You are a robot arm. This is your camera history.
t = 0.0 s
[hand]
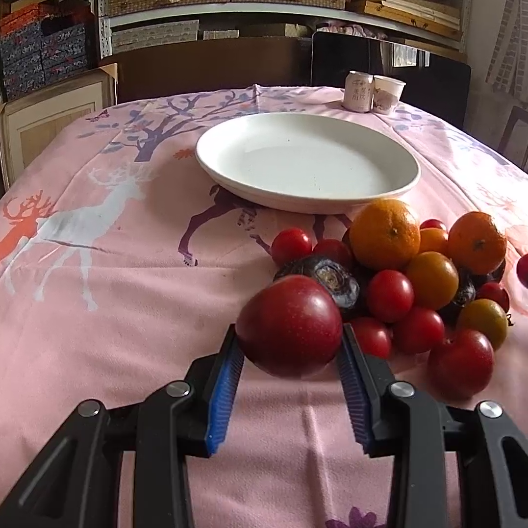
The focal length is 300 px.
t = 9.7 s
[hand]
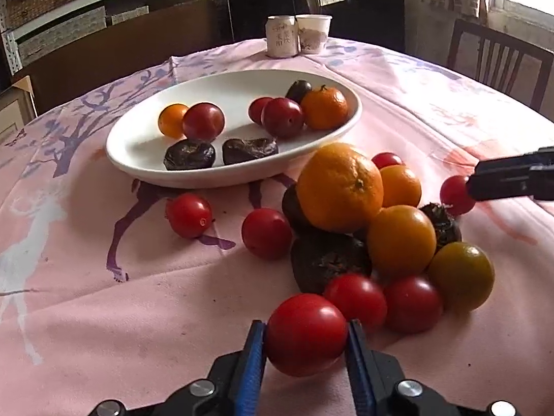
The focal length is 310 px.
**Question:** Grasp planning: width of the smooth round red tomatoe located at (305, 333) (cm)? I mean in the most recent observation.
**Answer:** 3.2

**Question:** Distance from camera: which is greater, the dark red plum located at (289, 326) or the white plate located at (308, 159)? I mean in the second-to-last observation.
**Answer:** white plate

